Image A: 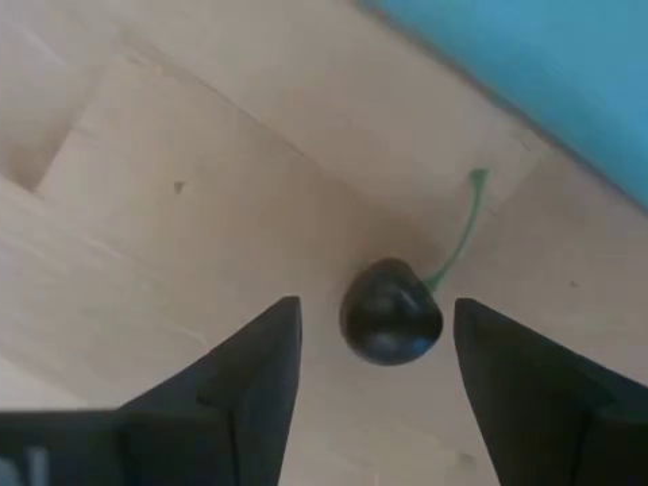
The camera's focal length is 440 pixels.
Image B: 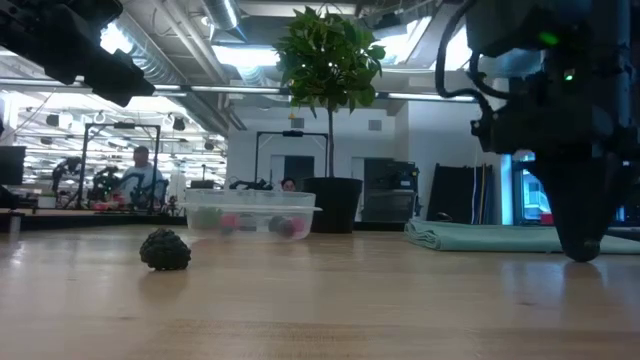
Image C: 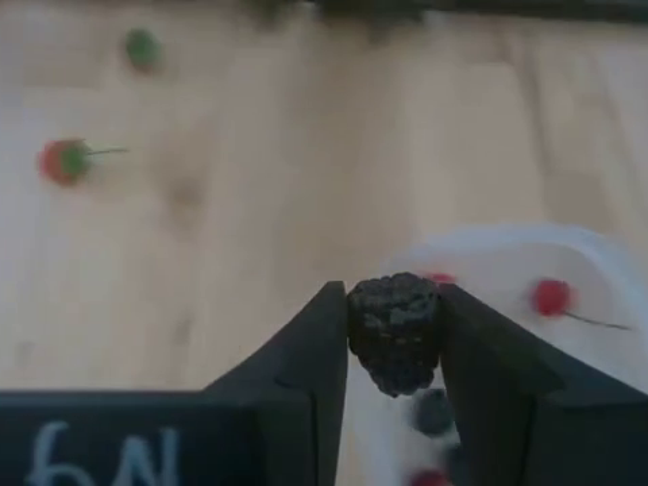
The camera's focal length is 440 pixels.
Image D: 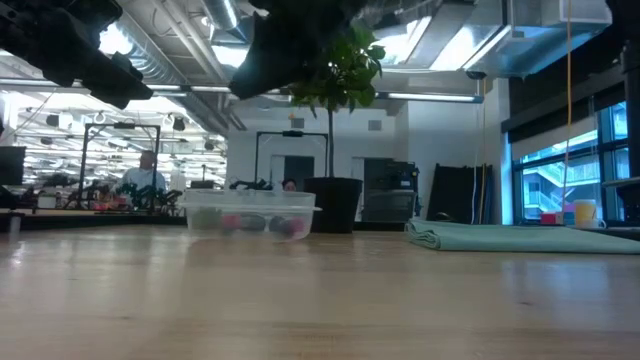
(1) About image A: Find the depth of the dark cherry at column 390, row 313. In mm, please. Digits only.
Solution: 105
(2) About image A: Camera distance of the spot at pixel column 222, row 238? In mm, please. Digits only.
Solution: 117
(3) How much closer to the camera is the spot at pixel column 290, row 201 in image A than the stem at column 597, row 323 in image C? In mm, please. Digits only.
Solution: 144
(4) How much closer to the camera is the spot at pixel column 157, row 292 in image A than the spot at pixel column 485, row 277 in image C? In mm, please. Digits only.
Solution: 150
